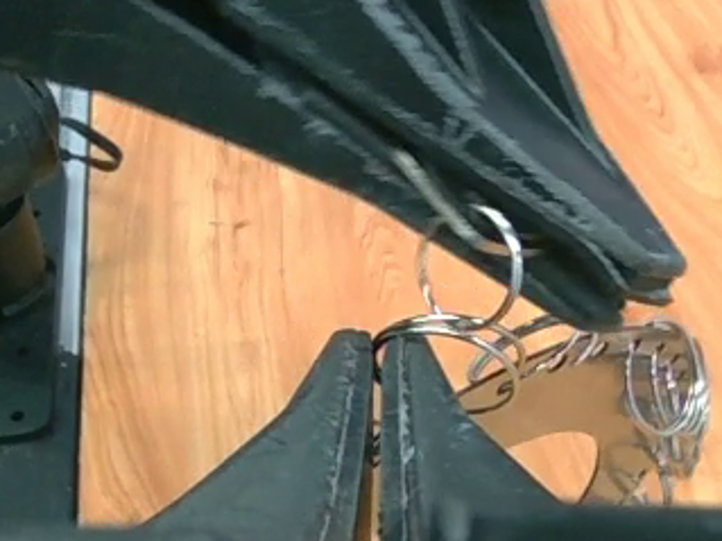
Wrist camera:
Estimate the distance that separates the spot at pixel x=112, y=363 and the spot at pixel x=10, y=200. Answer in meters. 0.106 m
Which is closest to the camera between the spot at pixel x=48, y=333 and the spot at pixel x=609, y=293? the spot at pixel x=609, y=293
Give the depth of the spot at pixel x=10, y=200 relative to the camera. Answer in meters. 0.438 m
